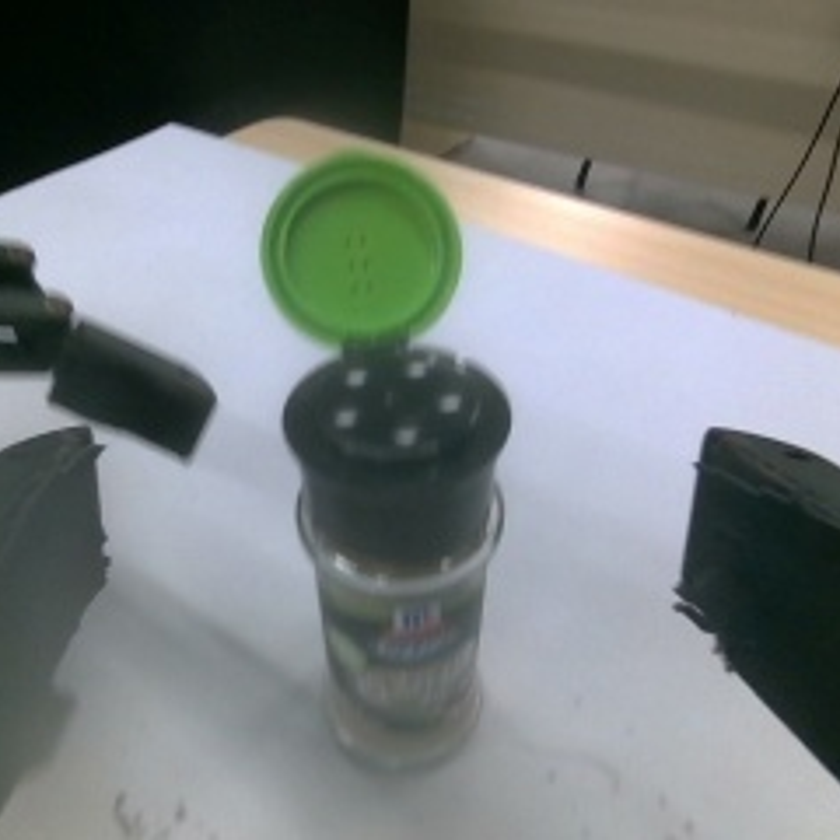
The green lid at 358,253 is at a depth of 159 millimetres.
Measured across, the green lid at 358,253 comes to 40 millimetres.
